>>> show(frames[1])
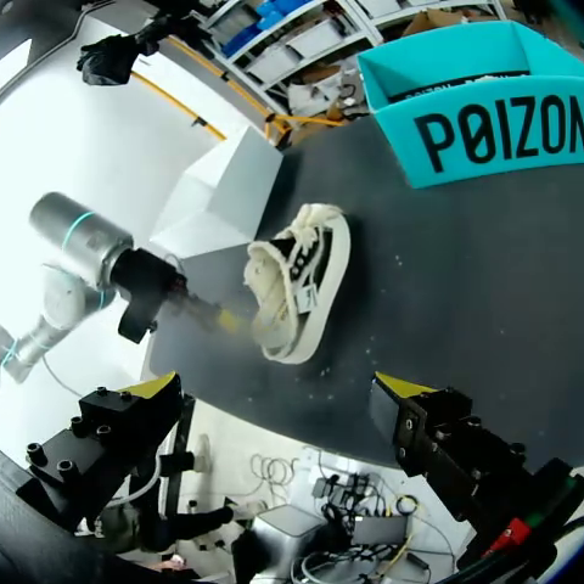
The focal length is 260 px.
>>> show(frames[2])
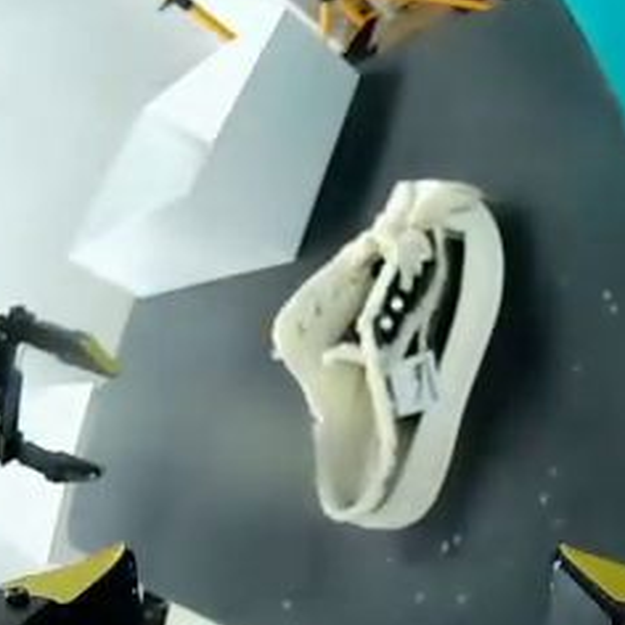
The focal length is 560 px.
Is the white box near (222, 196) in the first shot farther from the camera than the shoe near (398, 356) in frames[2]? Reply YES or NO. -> YES
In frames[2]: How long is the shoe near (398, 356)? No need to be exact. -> 0.24 m
